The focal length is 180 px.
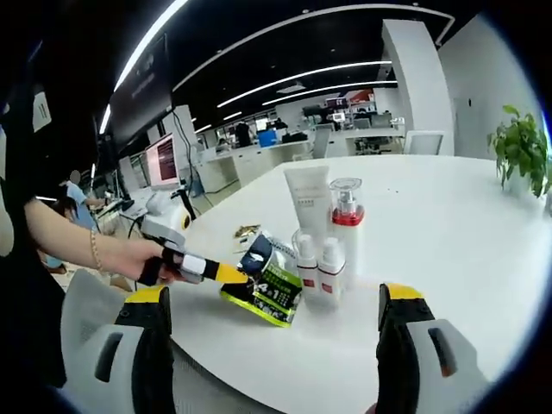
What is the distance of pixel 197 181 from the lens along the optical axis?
3863mm

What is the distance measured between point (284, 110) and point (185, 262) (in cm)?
623.6

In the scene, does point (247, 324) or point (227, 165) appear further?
point (227, 165)

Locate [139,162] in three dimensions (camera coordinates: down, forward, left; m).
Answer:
(-1.217, 3.835, 3.604)

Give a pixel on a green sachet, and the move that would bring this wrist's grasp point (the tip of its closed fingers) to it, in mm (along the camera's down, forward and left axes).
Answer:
[269,279], offset (56, 140, 17)

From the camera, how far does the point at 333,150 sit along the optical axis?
2.196 m

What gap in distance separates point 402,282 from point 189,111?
550.3cm

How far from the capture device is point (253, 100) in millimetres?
5135

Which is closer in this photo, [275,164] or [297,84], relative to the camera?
[275,164]

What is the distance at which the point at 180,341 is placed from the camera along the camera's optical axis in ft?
0.701

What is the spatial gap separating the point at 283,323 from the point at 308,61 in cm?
491.3

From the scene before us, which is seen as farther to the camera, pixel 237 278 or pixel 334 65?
pixel 334 65

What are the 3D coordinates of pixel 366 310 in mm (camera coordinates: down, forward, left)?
(147, 204, -133)

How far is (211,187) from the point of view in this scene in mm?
3798

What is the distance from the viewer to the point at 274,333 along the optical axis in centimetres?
21.5

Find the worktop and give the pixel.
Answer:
(448, 233)

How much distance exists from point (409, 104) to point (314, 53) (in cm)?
253.2

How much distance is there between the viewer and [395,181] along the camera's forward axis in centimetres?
55.7

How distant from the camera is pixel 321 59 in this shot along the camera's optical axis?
3.235 metres
